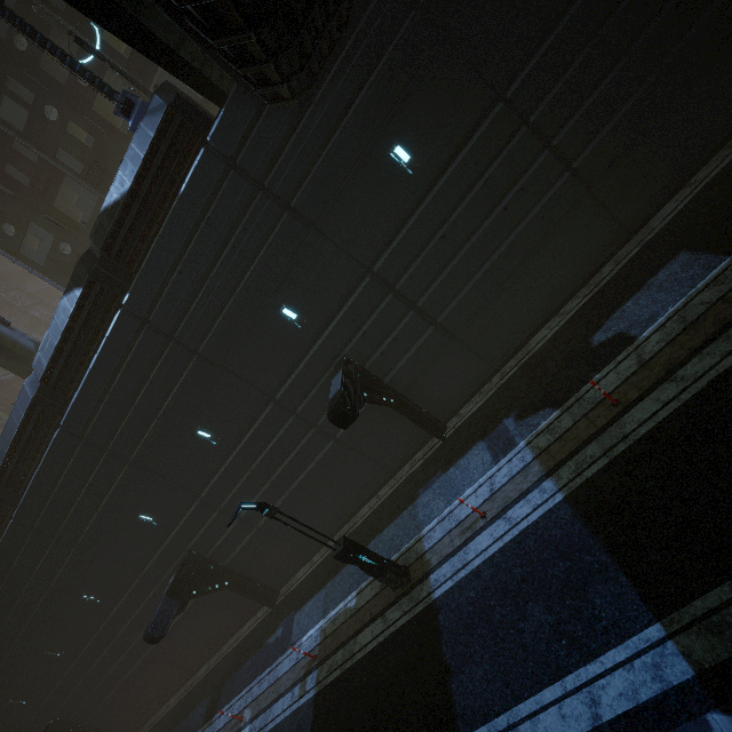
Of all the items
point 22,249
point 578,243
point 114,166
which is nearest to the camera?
point 578,243

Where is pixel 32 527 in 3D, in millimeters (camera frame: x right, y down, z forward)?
(-15030, 7296, 16500)

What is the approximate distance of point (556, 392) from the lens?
34.4 feet

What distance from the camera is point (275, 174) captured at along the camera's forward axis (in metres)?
10.7

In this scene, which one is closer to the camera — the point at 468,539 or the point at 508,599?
the point at 508,599

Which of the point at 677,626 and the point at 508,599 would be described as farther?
the point at 508,599

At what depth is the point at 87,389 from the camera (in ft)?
44.3

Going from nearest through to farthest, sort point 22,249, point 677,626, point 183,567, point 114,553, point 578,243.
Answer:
point 677,626 → point 578,243 → point 183,567 → point 114,553 → point 22,249

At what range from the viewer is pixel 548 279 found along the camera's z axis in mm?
12281

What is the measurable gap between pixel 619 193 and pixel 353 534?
15.4 m

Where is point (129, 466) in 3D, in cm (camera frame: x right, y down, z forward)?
(-965, 409, 1496)

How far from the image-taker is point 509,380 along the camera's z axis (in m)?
12.6

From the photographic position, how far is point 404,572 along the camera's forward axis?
11.0m

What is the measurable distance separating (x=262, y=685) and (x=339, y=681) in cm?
563

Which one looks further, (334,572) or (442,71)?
(334,572)

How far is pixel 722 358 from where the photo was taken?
7309mm

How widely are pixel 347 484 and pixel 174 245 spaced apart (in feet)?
36.5

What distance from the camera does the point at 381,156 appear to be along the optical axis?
1077cm

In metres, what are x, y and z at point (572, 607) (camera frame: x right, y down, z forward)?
(3.92, 4.59, 6.94)

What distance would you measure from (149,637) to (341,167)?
58.3ft

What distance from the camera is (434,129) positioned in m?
10.5

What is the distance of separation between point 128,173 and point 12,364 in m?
13.2

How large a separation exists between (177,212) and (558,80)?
37.8ft
